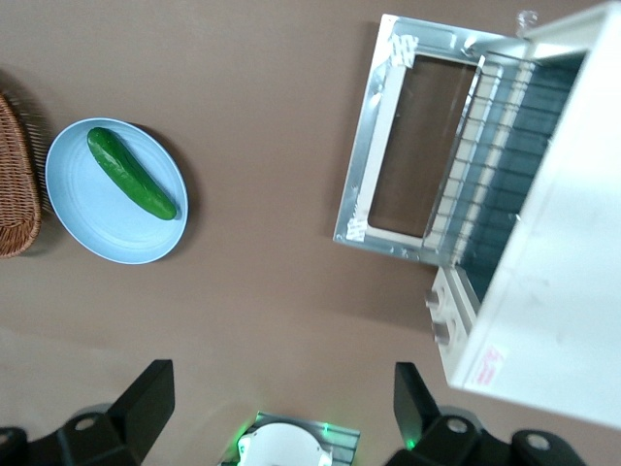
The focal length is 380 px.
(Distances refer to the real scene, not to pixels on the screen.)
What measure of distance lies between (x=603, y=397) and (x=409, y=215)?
29.7 centimetres

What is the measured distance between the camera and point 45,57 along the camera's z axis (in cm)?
51.4

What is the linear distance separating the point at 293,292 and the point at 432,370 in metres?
0.273

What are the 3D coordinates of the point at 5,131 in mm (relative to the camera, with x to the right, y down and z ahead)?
(-457, -151, 548)

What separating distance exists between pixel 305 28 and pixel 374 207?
252 mm

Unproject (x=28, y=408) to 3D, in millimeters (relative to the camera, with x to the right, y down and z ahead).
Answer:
(-615, 376, 797)

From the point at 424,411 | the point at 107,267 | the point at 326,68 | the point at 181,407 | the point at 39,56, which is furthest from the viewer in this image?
the point at 181,407

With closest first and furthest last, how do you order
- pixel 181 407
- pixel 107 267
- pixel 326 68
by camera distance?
1. pixel 326 68
2. pixel 107 267
3. pixel 181 407

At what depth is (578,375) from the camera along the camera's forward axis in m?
0.363

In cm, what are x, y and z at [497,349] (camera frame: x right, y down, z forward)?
(17.9, 11.4, 36.4)

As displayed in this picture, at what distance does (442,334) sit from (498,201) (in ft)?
0.595

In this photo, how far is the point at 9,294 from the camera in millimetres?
686

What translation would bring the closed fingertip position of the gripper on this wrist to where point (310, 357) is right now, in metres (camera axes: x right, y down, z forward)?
(0.003, 0.164, 0.499)

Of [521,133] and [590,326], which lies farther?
[521,133]

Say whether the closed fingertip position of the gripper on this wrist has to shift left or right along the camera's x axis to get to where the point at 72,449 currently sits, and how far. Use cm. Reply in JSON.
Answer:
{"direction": "left", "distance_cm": 4.5}

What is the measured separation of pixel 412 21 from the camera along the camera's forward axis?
420 mm

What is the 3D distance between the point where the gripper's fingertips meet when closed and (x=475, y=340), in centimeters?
27.2

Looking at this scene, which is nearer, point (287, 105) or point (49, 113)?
point (287, 105)

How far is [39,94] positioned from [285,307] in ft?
1.587

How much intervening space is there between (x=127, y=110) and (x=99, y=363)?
496 mm

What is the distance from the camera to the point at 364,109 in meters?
0.464

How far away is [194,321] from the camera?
2.153ft

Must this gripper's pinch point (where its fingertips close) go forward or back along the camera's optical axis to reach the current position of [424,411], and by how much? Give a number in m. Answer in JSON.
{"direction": "back", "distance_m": 0.051}

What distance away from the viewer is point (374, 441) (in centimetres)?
71.1

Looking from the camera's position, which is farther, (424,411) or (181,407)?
(181,407)

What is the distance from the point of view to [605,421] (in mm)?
381

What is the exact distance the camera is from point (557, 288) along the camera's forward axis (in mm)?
332
